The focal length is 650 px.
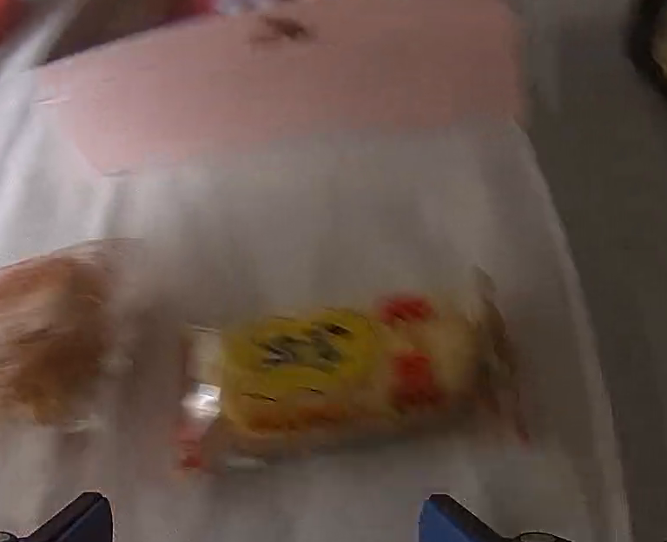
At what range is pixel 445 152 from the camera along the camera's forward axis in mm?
247

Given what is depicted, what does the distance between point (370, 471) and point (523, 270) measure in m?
0.08

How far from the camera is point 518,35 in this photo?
0.707ft

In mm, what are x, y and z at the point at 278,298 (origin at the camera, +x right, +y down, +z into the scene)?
(-19, 9, 224)

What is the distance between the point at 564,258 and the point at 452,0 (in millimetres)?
95

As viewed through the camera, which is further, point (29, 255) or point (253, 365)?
point (29, 255)

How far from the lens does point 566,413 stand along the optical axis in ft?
0.57

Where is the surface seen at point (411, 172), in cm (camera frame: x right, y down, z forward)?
(3.0, -3.8, 24.5)

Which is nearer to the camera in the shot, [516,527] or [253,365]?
[516,527]

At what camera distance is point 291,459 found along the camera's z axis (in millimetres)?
186

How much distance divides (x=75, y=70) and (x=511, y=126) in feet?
0.57

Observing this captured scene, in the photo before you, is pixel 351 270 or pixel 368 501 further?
pixel 351 270

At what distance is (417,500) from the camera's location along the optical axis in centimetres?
17.0

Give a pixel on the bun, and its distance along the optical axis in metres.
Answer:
[34, 351], 0.194 metres

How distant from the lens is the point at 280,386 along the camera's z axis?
0.583ft

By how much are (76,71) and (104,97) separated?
17 mm

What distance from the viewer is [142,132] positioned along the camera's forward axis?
0.876ft

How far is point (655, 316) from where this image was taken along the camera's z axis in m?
0.32

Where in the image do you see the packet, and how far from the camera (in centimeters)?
(342, 373), 17.7 centimeters
